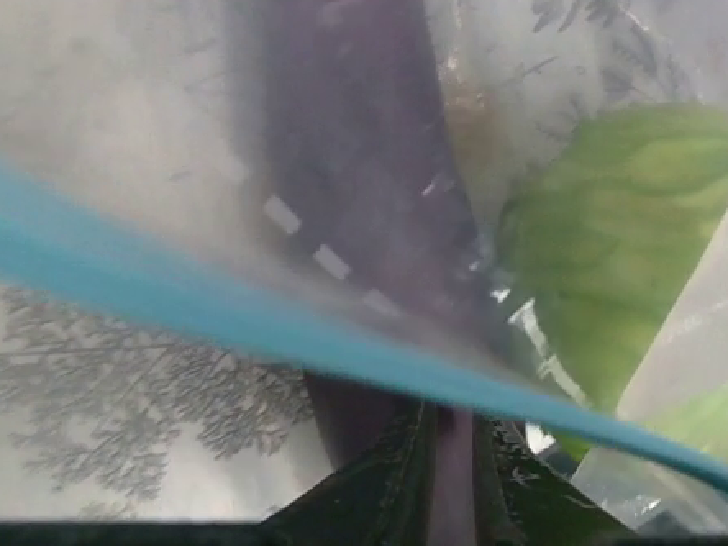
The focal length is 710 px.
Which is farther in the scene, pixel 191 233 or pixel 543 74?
pixel 543 74

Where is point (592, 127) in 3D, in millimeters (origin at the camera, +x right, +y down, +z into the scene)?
(61, -39, 183)

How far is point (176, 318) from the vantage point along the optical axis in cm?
17.3

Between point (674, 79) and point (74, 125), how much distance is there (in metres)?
0.191

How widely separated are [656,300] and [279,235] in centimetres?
9.3

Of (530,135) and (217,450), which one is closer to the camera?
(217,450)

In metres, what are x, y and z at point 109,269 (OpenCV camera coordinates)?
(-0.055, 0.000, 0.164)

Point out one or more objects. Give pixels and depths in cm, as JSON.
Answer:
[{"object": "cabbage", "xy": [617, 236], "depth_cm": 16.4}, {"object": "zipper", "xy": [91, 274], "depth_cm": 16.3}, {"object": "eggplant", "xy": [361, 169], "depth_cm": 18.7}]

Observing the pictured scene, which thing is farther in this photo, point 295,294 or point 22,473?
point 295,294

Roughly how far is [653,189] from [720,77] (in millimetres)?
119

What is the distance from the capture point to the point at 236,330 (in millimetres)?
180

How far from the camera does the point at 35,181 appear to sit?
0.155 metres

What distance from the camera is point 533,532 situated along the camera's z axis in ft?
0.245

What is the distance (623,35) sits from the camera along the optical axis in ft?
0.737

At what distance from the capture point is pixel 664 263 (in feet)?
0.525

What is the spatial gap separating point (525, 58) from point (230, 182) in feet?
0.314

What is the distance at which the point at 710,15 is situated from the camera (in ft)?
0.796

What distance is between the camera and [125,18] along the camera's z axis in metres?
0.158
